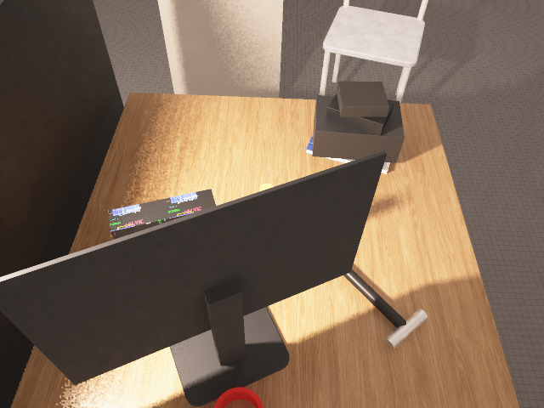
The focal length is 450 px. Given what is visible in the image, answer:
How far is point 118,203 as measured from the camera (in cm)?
117.7

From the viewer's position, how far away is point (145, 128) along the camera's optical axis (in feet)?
4.465

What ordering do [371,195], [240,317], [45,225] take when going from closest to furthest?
[371,195]
[240,317]
[45,225]

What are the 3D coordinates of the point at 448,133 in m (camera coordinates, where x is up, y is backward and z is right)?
(0.382, -2.422, 0.948)

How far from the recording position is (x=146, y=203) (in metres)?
0.991

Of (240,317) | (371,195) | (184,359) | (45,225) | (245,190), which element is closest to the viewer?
(371,195)

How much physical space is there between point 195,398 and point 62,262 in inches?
18.43

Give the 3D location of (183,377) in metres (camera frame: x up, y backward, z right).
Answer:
(-0.343, -0.890, -0.175)

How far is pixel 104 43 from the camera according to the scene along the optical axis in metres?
1.339

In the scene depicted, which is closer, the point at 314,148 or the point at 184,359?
the point at 184,359

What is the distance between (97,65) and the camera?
4.253 ft

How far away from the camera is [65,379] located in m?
0.893

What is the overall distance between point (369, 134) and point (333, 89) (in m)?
1.523

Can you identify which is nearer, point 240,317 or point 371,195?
point 371,195

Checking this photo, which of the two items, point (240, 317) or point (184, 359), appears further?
point (184, 359)

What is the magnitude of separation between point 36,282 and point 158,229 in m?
0.153

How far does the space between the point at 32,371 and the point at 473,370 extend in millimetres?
891

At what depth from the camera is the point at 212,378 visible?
2.921ft

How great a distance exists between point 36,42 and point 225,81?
1.451m

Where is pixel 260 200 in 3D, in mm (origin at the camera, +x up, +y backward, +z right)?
(5, -602, -15)

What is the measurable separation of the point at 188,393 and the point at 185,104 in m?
0.896

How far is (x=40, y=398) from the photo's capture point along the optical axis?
0.870m

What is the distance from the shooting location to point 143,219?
37.90 inches
